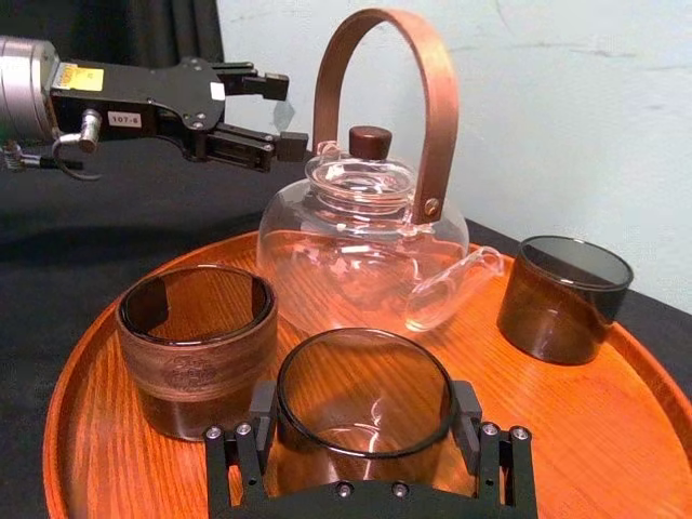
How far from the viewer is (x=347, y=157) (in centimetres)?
27.1

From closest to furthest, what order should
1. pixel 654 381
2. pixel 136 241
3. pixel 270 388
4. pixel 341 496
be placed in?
pixel 341 496, pixel 270 388, pixel 654 381, pixel 136 241

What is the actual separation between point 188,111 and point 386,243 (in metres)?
0.150

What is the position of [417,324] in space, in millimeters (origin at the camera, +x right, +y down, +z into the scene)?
(41, 34, 250)

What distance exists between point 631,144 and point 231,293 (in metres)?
0.339

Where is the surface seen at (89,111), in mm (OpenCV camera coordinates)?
(-153, -91, 249)

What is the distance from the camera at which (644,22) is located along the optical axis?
32.3 cm

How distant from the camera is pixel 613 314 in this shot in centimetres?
25.0

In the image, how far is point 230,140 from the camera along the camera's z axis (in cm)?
26.3

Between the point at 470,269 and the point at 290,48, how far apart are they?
2.033 feet

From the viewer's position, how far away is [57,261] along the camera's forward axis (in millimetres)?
347

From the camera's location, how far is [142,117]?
0.858 ft

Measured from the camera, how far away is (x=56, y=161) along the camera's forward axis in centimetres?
26.0

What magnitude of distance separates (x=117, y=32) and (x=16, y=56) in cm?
80.3

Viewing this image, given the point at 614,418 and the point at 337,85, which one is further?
the point at 337,85

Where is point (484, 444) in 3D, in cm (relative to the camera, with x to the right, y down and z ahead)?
(4.7, 6.2, 14.6)

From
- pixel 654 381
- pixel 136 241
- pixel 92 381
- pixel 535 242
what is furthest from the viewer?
pixel 136 241

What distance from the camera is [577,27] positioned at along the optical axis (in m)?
0.359

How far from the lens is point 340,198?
25.0 cm

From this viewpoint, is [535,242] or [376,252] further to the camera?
[535,242]

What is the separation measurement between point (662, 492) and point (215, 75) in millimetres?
352

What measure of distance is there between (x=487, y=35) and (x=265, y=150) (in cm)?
29.5

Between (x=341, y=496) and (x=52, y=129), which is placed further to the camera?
(x=52, y=129)
